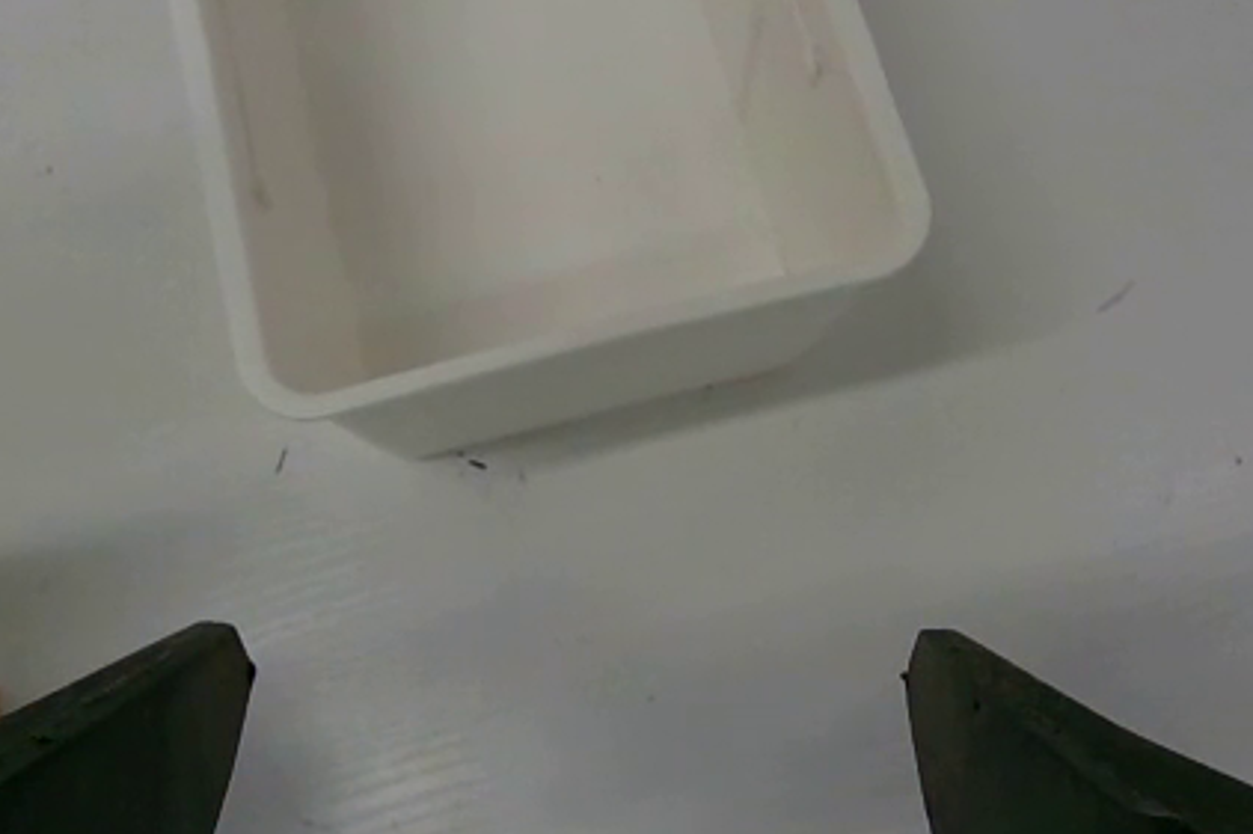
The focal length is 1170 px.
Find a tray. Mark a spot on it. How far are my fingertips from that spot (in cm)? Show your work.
Where the fingertips would meet: at (571, 655), depth ≈ 14.9 cm
Tray: at (592, 366), depth ≈ 26.0 cm
Ahead = object depth − fingertip depth = 26.0 − 14.9 = 11.1 cm
Right of the fingertips ≈ 0.0 cm
Down from the fingertips ≈ -5.0 cm
Distance = √(ahead² + right² + down²) = √(11.1² + 0.0² + (-5.0)²) = 12.2 cm
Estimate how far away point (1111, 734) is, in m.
0.10
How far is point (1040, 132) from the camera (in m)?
0.34
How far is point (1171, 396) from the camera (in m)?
0.32
